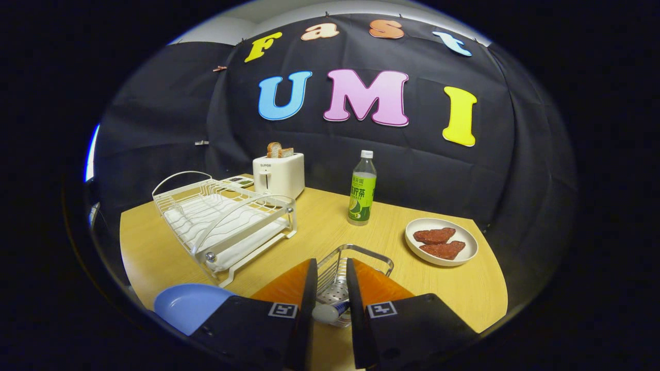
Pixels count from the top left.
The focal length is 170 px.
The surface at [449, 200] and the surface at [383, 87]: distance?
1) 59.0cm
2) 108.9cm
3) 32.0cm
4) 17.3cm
1) 59.0cm

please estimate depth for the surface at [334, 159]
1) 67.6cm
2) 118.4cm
1) 67.6cm

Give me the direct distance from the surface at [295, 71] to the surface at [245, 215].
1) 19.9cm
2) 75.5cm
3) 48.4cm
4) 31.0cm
2) 75.5cm

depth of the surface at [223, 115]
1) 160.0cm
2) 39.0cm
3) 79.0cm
3) 79.0cm

